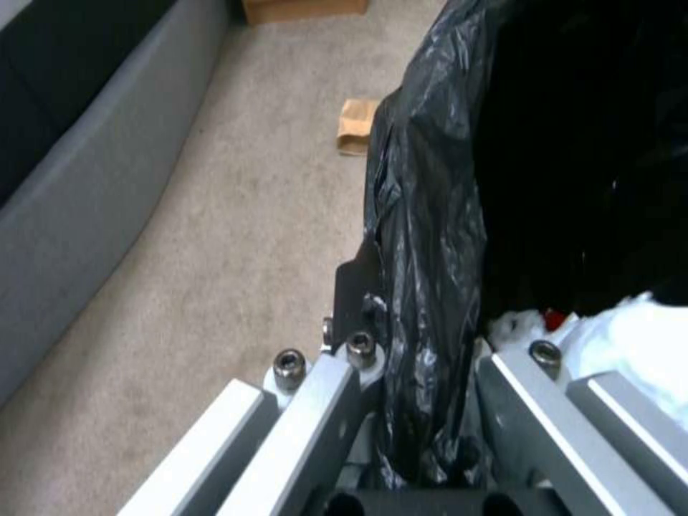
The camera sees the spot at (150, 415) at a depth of 47.5 centimeters.
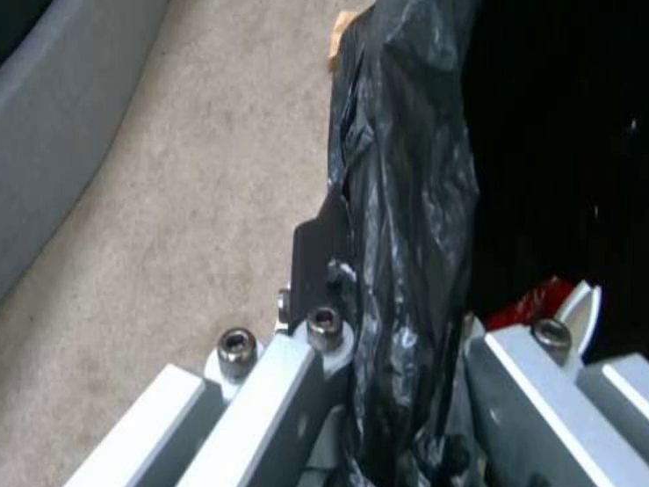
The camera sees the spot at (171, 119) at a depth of 71.1 centimeters.
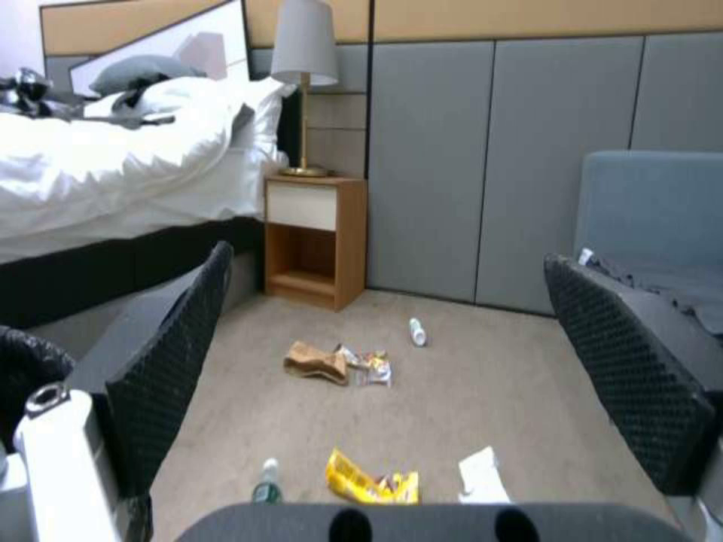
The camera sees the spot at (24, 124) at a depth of 77.8 centimeters.
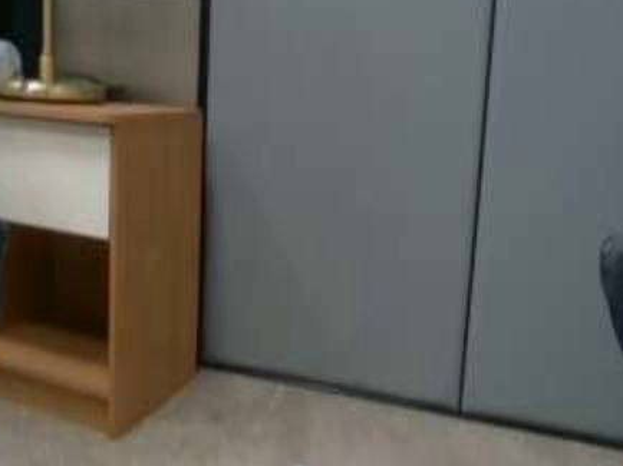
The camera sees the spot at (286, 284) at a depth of 140.0 centimeters.
